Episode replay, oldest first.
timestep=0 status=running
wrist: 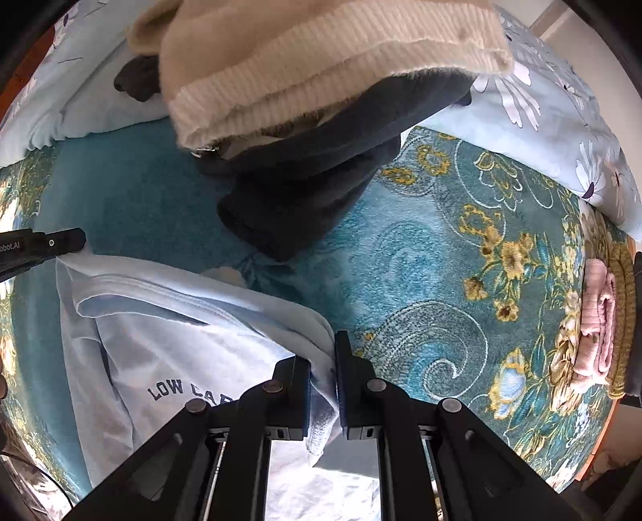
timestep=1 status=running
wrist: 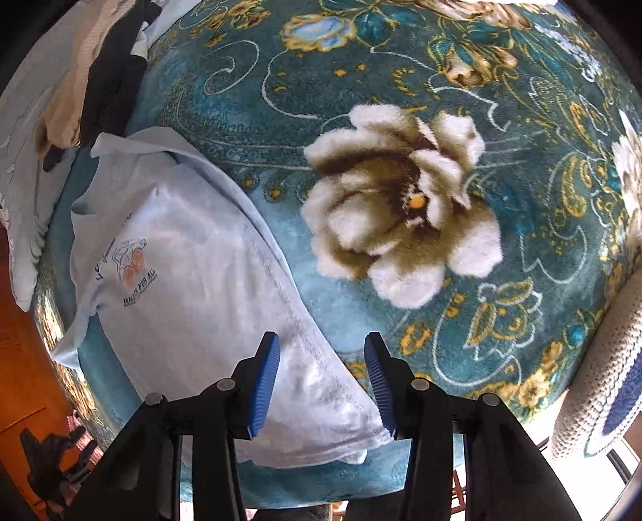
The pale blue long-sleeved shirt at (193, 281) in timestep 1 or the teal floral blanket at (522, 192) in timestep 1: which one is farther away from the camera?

The pale blue long-sleeved shirt.

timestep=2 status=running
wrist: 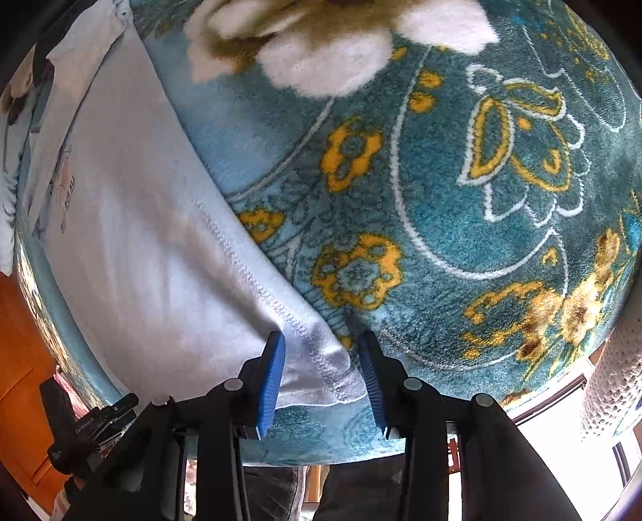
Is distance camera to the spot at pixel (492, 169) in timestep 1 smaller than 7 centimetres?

Nope.

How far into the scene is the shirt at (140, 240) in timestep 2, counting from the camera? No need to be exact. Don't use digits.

Eleven centimetres.

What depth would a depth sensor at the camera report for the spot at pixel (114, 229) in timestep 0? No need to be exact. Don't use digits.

Seventeen centimetres.

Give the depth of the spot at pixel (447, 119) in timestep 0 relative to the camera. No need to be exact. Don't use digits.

Eighteen centimetres.

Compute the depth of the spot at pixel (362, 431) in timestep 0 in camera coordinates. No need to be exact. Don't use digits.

Six centimetres.

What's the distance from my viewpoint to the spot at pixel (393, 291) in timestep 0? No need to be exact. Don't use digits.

Seventeen centimetres.

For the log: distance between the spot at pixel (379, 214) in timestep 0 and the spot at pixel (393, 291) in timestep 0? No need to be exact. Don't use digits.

Six centimetres.

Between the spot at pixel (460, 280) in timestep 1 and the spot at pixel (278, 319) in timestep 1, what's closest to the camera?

The spot at pixel (460, 280) in timestep 1.

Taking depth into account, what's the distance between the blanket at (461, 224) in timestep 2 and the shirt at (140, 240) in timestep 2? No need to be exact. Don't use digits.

Sixteen centimetres.

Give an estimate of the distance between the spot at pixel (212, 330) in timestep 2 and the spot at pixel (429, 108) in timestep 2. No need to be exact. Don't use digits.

Fourteen centimetres.

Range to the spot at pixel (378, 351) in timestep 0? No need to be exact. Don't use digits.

Sixteen centimetres.

